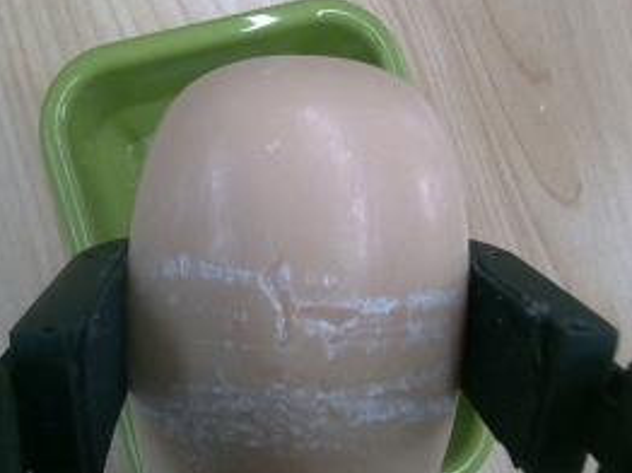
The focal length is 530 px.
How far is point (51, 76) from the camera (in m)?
0.159
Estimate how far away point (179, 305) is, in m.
0.079
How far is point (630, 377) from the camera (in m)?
0.066
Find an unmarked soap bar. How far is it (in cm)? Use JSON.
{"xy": [297, 242], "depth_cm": 7.5}
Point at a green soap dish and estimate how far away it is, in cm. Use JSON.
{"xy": [112, 92], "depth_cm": 13.3}
